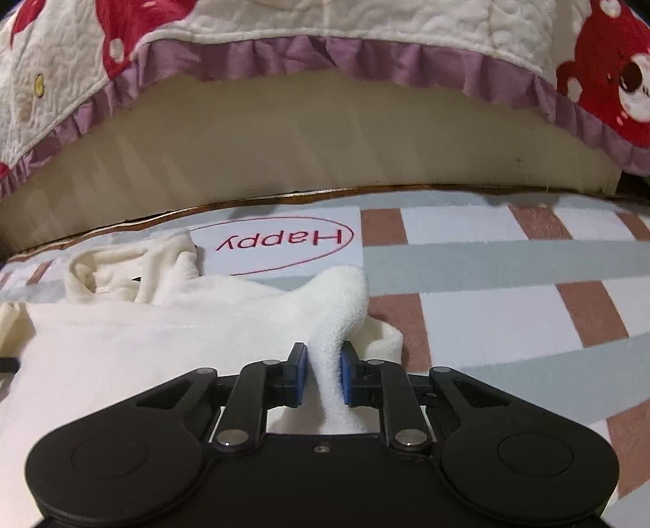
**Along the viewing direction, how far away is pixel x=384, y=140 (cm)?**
32.2 cm.

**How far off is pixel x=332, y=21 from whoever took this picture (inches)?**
8.7 in.

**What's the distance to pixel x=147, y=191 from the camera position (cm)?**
39.1 cm.

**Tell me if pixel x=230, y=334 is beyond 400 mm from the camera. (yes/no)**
No.

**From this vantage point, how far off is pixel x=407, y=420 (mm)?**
63 mm.

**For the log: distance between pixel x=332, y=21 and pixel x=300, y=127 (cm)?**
13.4 cm.

